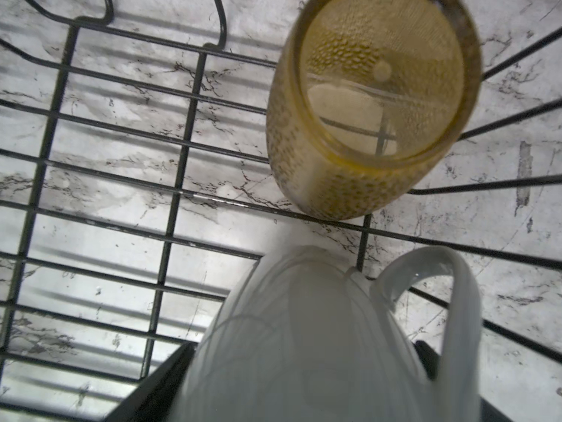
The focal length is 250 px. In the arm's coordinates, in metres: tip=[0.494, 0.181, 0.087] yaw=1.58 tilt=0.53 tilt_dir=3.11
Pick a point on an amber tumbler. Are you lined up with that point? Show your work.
Amber tumbler: at (338, 163)
Spot straight below the gripper: (297, 303)
Error right in the picture ≈ 0.010 m
Error up in the picture ≈ 0.060 m
Picture right, in the arm's axes = (cos(yaw), sin(yaw)) = (cos(1.58), sin(1.58)) = (-0.009, 1.000)
Picture up, in the arm's axes = (-sin(yaw), cos(yaw)) = (-1.000, -0.009)
Move = error right × picture right + error up × picture up = 0.010 × (-0.009, 1.000) + 0.060 × (-1.000, -0.009) = (-0.060, 0.009) m
Target = tip + move = (0.494, 0.181) + (-0.060, 0.009) = (0.434, 0.190) m
Distance to move = √((-0.060)² + 0.009²) = 0.061 m
Lined up (within 0.02 m)? 0.061 ≥ 0.02, so no
